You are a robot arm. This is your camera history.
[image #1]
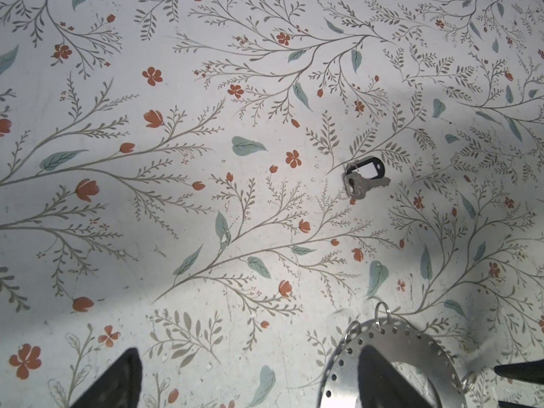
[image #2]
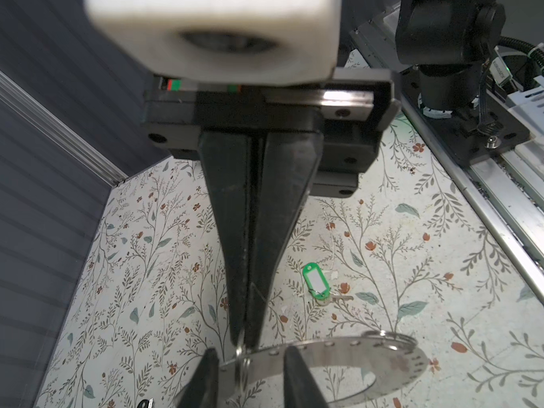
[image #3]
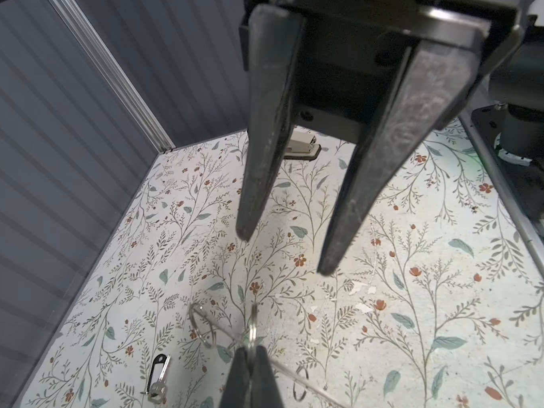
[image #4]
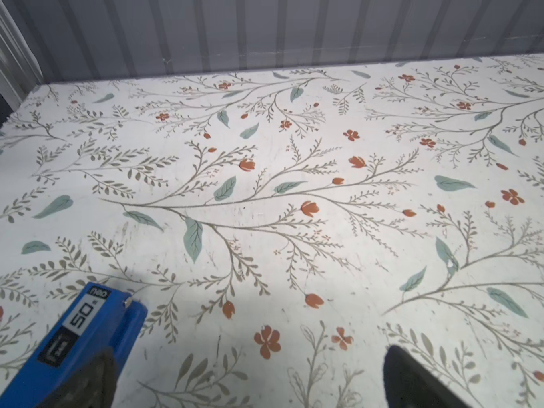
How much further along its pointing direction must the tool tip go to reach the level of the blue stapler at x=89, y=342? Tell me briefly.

0.034 m ahead.

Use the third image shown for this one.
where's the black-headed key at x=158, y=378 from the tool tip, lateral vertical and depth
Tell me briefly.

Move the gripper 0.119 m left, 0.267 m down and 0.169 m forward.

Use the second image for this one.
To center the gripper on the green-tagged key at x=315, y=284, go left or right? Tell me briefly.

Right, I think.

